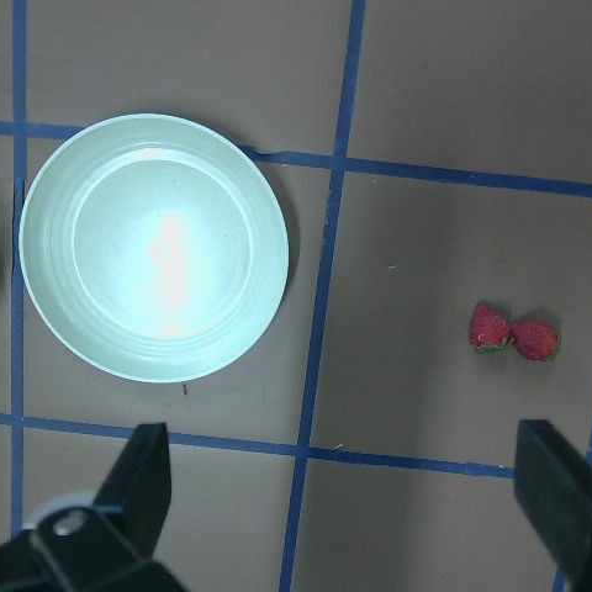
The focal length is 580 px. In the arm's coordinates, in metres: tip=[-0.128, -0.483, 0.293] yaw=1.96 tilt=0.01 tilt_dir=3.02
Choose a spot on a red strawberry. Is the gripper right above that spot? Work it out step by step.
Red strawberry: pixel (489, 336)
Going straight down, the gripper lands at: (321, 269)
Gap right in the image ≈ 0.123 m
Gap up in the image ≈ -0.047 m
Image right, in the arm's axes = (cos(yaw), sin(yaw)) = (cos(1.96), sin(1.96)) = (-0.379, 0.925)
Image up, in the arm's axes = (-sin(yaw), cos(yaw)) = (-0.925, -0.379)
Move = gap right · image right + gap up · image up = 0.123 · (-0.379, 0.925) + (-0.047) · (-0.925, -0.379) = (-0.003, 0.132) m
New position = tip + move = (-0.128, -0.483) + (-0.003, 0.132) = (-0.131, -0.351) m
Distance to move = √((-0.003)² + 0.132²) = 0.132 m
Lined up (within 0.02 m)? 0.132 ≥ 0.02, so no
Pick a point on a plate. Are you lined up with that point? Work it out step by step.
Plate: pixel (154, 233)
Going straight down, the gripper lands at: (321, 269)
Gap right in the image ≈ -0.127 m
Gap up in the image ≈ 0.030 m
Image right, in the arm's axes = (cos(yaw), sin(yaw)) = (cos(1.96), sin(1.96)) = (-0.379, 0.925)
Image up, in the arm's axes = (-sin(yaw), cos(yaw)) = (-0.925, -0.379)
Move = gap right · image right + gap up · image up = -0.127 · (-0.379, 0.925) + 0.030 · (-0.925, -0.379) = (0.020, -0.129) m
New position = tip + move = (-0.128, -0.483) + (0.020, -0.129) = (-0.108, -0.612) m
Distance to move = √(0.020² + (-0.129)²) = 0.131 m
Lined up (within 0.02 m)? 0.131 ≥ 0.02, so no
